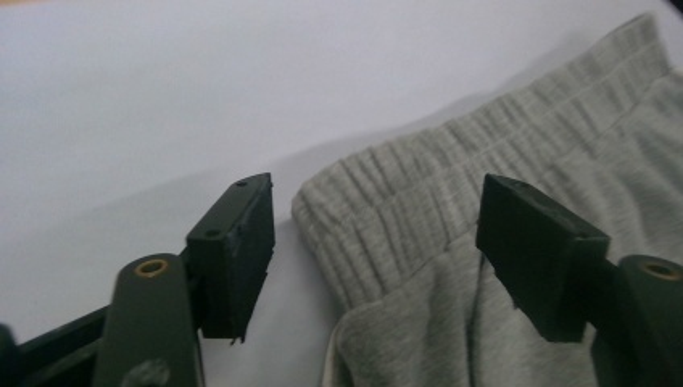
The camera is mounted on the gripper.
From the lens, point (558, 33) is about 24.9cm away.
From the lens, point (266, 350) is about 11.0cm away.
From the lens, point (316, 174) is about 13.3cm away.
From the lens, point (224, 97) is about 14.4cm away.
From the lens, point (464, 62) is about 20.2cm away.
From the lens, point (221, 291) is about 6.7cm away.
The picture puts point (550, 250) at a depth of 7.1cm.
